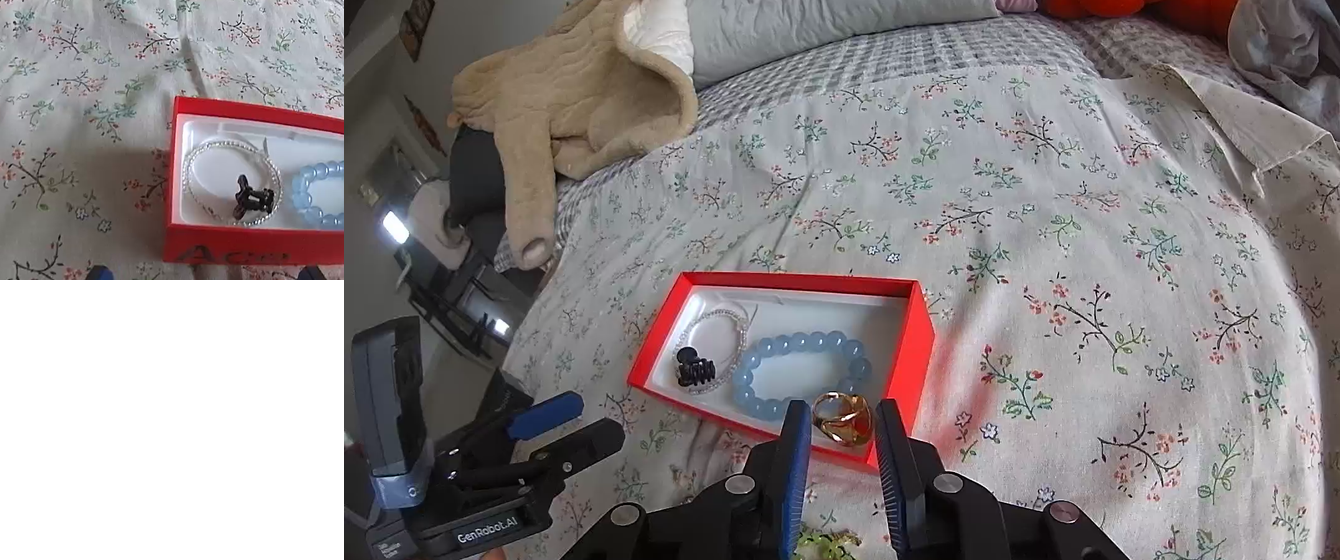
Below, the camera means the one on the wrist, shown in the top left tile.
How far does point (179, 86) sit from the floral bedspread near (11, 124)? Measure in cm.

15.5cm

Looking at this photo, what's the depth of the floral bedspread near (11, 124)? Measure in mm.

254mm

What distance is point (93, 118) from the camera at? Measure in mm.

259mm

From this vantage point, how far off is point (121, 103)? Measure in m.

0.277m

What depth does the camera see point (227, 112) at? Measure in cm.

21.0cm

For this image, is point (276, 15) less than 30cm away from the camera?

No

